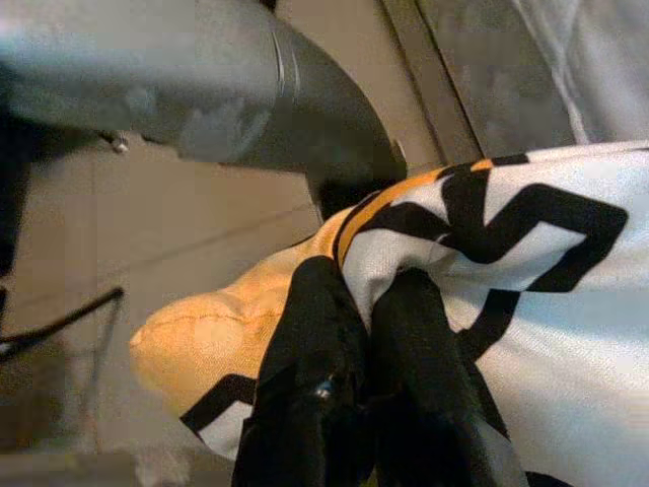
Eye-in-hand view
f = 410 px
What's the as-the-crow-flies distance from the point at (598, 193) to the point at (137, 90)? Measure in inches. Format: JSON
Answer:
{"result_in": 8.1}
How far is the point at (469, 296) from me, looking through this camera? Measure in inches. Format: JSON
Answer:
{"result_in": 3.4}
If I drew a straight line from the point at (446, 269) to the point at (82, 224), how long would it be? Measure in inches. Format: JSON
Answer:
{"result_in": 40.4}
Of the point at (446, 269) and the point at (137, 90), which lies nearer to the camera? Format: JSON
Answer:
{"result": "point at (446, 269)"}
